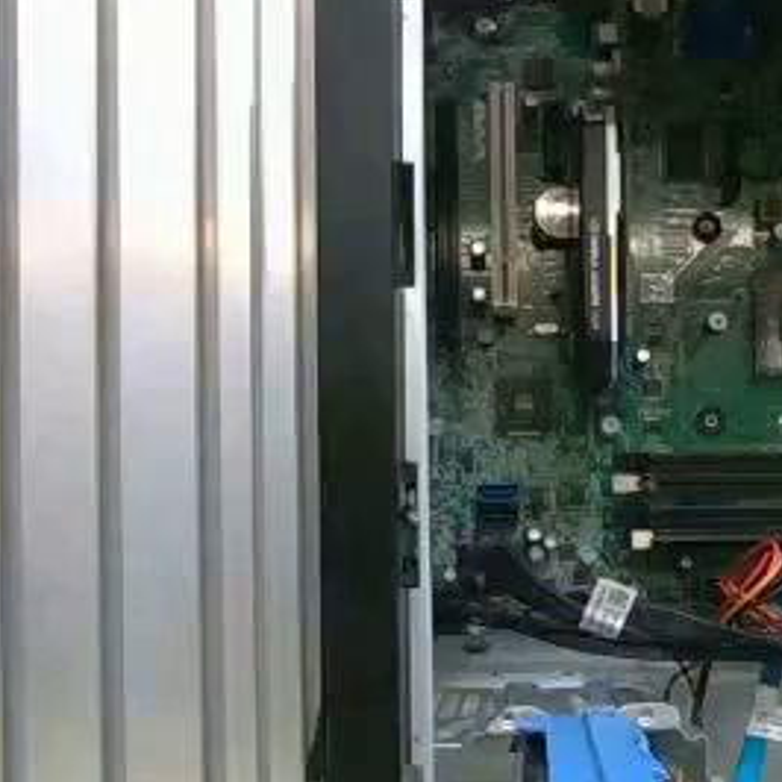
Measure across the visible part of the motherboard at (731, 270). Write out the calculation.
Real size ≈ 20.9 cm
Edges: (713, 579), (746, 36)
Apparent size = √((746 − 713)² + (579 − 36)²) = 544 px
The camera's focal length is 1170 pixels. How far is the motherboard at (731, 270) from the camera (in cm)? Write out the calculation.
Distance = focal length × real size / apparent size = 1170 × 20.9 / 544 = 45.0 cm
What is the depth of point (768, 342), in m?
0.447
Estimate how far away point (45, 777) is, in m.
0.459
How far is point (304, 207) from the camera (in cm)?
46.7
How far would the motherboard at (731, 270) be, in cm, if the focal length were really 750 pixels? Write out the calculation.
Distance = focal length × real size / apparent size = 750 × 20.9 / 544 = 28.8 cm
